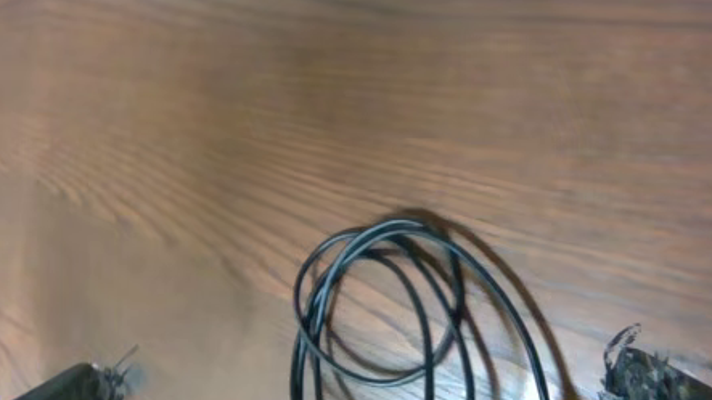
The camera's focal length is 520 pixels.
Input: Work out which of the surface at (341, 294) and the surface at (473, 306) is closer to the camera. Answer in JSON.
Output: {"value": "surface at (473, 306)"}
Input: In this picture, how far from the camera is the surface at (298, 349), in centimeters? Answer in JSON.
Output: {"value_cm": 35.9}
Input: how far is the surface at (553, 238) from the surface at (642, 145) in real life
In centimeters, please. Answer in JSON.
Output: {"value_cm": 5.9}
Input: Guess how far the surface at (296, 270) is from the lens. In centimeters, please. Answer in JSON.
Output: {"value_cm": 36.6}
